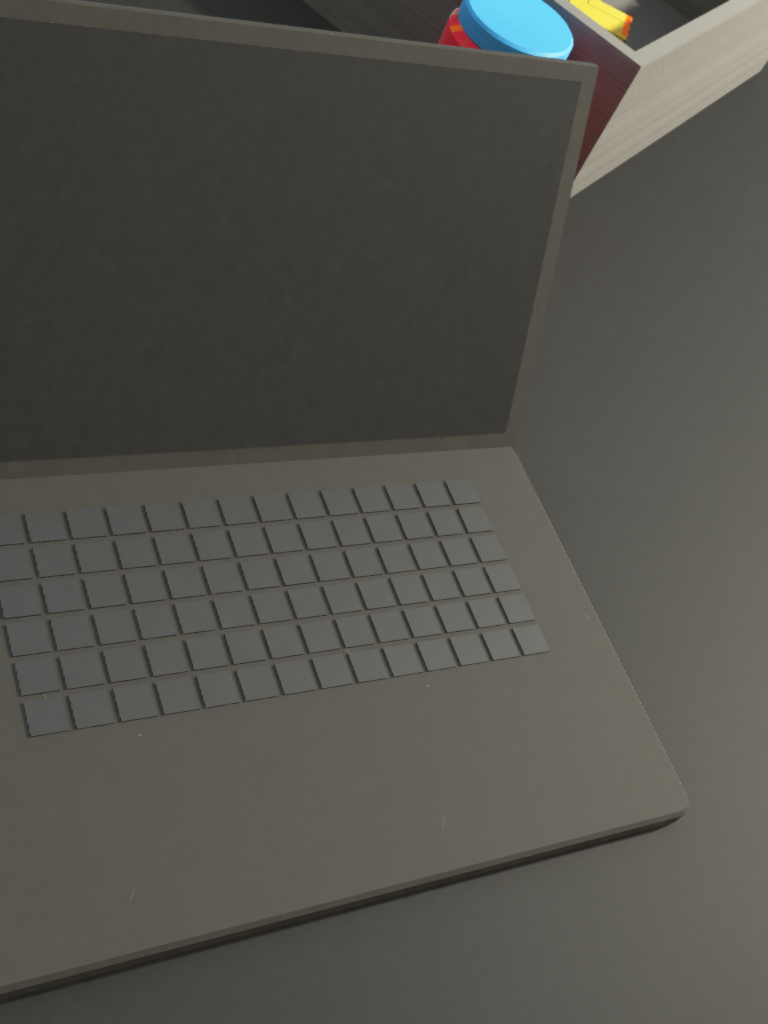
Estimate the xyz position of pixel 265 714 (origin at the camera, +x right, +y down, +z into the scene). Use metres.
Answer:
(-0.053, 0.090, 0.550)

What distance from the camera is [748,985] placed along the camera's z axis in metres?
0.569

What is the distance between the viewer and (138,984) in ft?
1.554

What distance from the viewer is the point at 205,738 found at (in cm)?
53.3

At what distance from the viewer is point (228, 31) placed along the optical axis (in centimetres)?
52.9

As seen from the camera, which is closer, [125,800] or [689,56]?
[125,800]

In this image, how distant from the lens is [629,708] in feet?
2.059

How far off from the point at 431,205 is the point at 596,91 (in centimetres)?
29.6

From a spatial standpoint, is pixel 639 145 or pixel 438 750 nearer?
pixel 438 750

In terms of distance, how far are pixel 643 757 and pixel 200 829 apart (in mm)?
230

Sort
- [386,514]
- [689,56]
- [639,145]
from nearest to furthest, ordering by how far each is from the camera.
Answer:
1. [386,514]
2. [689,56]
3. [639,145]

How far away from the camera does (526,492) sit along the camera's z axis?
2.281 ft

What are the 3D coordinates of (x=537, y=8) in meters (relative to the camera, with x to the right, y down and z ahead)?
(0.102, -0.334, 0.815)

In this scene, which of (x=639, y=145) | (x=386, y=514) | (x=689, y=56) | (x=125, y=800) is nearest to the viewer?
(x=125, y=800)

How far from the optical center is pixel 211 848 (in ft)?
1.653

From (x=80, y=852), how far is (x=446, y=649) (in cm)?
20.5

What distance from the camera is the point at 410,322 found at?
64.1cm

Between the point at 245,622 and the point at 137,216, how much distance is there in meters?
0.190

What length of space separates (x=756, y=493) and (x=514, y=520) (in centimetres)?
20.0

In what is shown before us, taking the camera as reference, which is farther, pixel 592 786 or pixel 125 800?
pixel 592 786

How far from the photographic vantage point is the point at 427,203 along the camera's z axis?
613 millimetres

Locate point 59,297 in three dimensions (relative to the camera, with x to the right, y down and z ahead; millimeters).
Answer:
(-144, -95, 547)

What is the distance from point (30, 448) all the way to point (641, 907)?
356 mm
